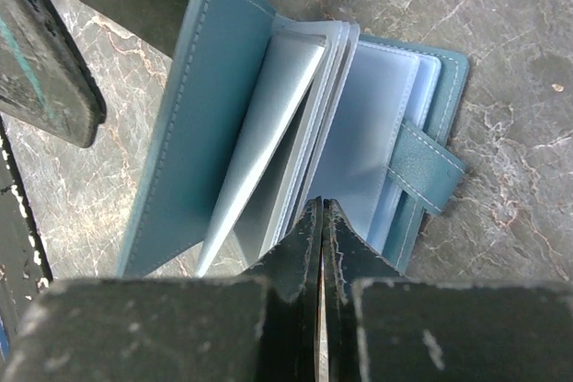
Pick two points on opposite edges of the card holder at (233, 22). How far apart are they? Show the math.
Actual size ≈ 10.6 cm
Opposite edges: (156, 117), (448, 198)
Size in pixels = √((448 - 156)² + (198 - 117)²) = 303 px
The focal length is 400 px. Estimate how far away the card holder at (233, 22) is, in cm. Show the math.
Depth = focal length × actual size / size in pixels = 400 × 10.6 / 303 = 14.0 cm
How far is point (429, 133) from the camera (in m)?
0.16
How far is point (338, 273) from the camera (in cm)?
7.8
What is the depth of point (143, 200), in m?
0.12
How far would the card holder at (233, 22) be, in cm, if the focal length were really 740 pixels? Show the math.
Depth = focal length × actual size / size in pixels = 740 × 10.6 / 303 = 25.9 cm
